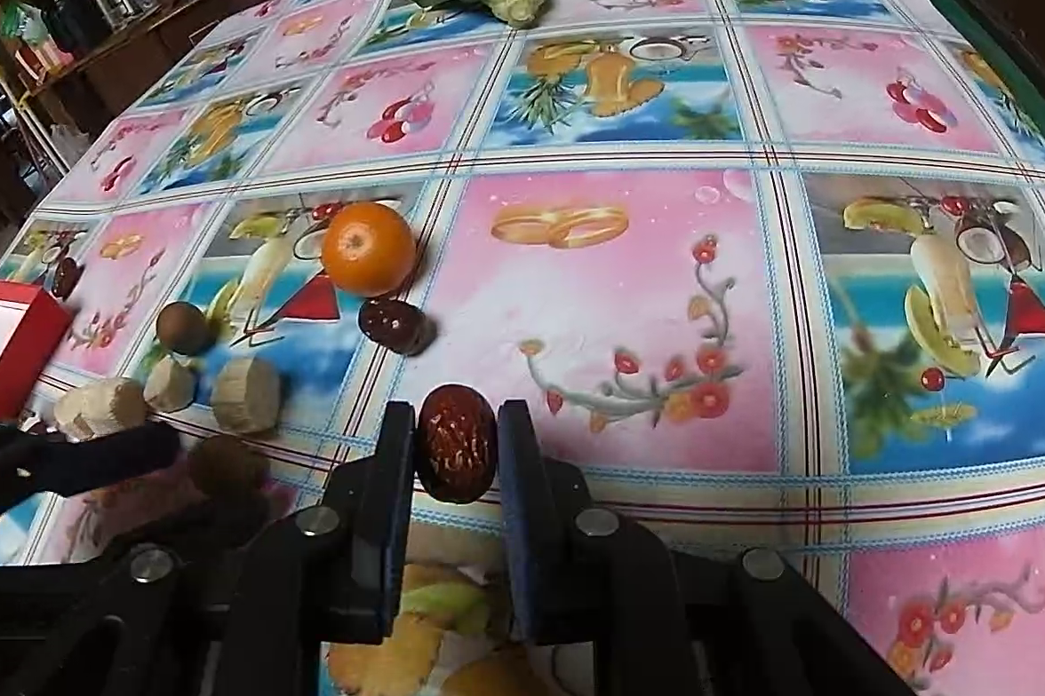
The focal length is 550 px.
the orange located at <370, 247> breadth: 3 cm
the beige chunk located at <247, 383> to the brown fruit located at <455, 419> dist: 9 cm
estimated depth of the beige chunk located at <247, 383>: 17 cm
the brown fruit located at <455, 419> distance from viewpoint: 12 cm
